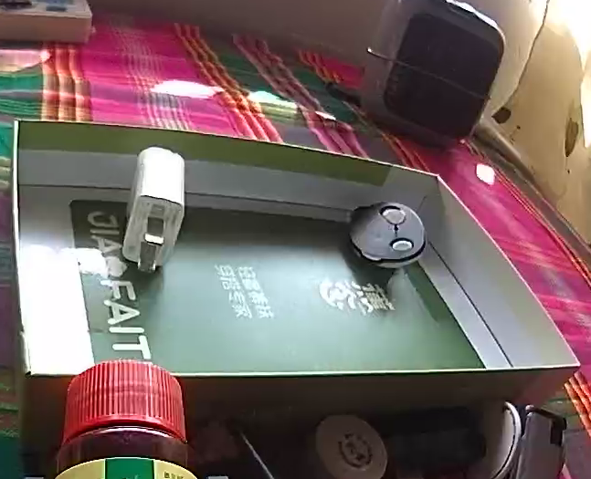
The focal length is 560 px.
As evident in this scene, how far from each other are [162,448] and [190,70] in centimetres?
39.5

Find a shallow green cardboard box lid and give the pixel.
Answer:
(305, 372)

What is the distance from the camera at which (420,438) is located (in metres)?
0.193

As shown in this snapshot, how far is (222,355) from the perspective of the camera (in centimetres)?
20.1

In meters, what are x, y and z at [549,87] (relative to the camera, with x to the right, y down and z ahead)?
(0.358, -0.216, 0.701)

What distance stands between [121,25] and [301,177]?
1.035ft

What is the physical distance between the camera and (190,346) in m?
0.198

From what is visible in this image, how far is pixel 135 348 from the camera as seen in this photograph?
0.186m

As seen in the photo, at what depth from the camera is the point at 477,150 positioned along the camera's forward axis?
0.591 metres

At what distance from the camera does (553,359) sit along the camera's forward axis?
0.257 m

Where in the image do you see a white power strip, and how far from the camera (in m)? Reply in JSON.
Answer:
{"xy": [44, 20], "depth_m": 0.403}

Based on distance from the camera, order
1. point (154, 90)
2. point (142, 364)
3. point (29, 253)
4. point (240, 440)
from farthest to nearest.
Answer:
1. point (154, 90)
2. point (29, 253)
3. point (240, 440)
4. point (142, 364)

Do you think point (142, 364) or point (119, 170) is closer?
point (142, 364)

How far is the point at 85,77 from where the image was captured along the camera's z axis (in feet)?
1.211

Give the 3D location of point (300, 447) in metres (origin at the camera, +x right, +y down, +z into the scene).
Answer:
(0.003, 0.066, 0.173)

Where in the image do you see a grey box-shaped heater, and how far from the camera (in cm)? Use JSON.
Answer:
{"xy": [433, 62], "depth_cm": 47.1}

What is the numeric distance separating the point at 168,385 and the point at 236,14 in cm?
56.8

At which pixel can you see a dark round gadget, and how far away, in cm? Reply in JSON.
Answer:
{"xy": [387, 231], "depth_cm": 29.5}

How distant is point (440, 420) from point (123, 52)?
0.375 m

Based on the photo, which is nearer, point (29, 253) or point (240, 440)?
point (240, 440)

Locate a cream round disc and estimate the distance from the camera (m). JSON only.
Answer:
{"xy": [350, 452], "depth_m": 0.169}

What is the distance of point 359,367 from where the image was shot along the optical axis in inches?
8.96

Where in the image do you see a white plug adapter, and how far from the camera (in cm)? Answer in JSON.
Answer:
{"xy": [158, 208], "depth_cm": 21.1}
